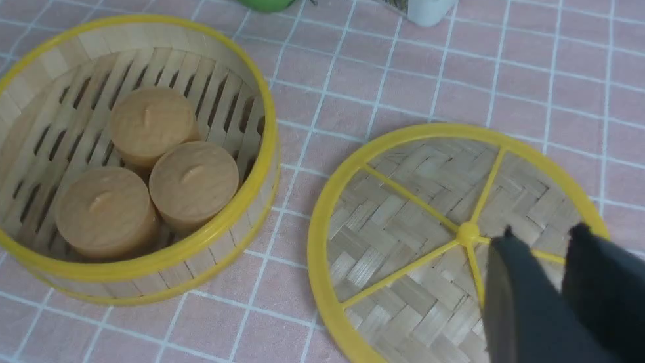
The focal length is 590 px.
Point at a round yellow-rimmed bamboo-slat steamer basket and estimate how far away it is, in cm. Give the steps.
Pixel: (41, 135)
Endpoints: (107, 18), (139, 302)
Size in pixels = sqrt((139 - 107)^2 + (302 - 18)^2) = 286 px
True size ≈ 23.8 cm
Depth = focal length * true size / size in pixels = 590 * 23.8 / 286 = 49.1 cm
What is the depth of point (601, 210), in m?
0.477
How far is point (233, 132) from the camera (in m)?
0.469
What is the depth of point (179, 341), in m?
0.436
